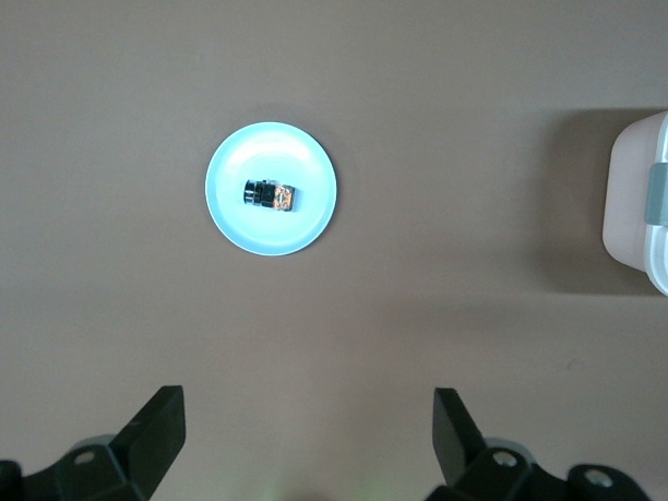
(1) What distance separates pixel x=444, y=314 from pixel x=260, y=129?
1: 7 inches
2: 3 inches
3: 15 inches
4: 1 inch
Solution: 3
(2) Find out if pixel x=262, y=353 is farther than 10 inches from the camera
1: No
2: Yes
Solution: 2
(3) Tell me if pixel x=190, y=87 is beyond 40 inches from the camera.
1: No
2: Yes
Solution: 1
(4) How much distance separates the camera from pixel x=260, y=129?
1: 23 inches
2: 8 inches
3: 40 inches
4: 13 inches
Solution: 1
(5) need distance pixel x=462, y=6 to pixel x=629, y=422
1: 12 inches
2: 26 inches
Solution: 2
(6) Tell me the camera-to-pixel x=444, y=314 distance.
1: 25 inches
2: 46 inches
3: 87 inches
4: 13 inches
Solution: 1
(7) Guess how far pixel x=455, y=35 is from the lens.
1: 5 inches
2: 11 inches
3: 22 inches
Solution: 3
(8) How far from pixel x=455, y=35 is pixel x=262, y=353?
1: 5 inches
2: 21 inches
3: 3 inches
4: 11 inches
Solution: 2
